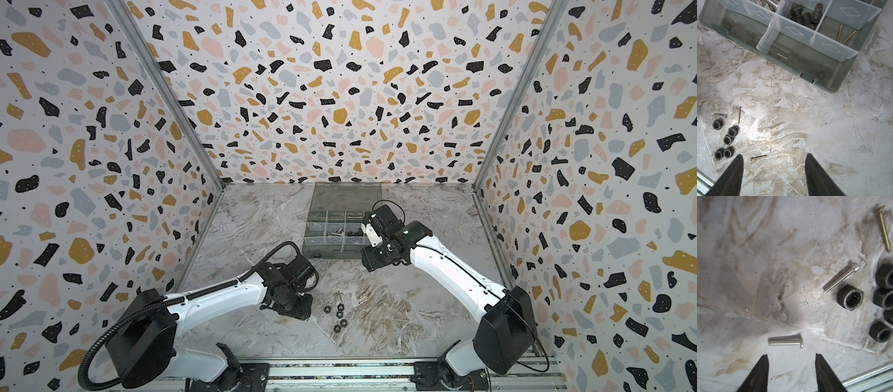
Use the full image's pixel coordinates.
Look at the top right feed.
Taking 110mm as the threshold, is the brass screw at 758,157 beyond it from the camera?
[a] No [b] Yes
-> b
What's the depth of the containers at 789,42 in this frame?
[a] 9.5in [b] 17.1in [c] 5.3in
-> a
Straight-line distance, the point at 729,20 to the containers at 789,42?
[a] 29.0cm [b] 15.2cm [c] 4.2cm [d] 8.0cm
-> b
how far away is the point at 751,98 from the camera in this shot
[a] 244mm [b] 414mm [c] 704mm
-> a
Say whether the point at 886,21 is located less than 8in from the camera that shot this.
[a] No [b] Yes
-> a
